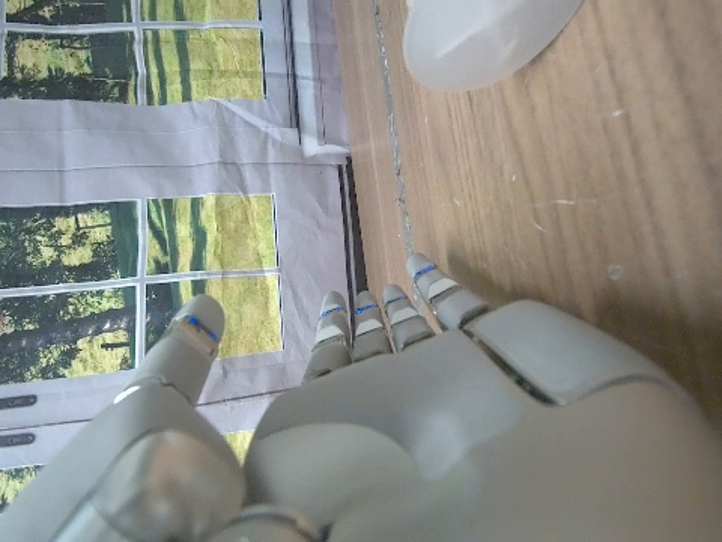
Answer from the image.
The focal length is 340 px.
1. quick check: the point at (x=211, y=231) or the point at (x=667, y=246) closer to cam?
The point at (x=667, y=246) is the nearer one.
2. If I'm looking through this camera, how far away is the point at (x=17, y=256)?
Roughly 46.6 cm from the viewpoint.
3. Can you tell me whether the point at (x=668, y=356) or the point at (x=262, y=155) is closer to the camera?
Looks like the point at (x=668, y=356).
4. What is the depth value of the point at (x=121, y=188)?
Somewhere near 49.9 cm.
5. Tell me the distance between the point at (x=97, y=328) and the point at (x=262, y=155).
About 33.2 cm apart.
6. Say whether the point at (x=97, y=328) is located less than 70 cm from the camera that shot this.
yep
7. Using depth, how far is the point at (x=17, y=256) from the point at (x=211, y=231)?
Approximately 26.2 cm.
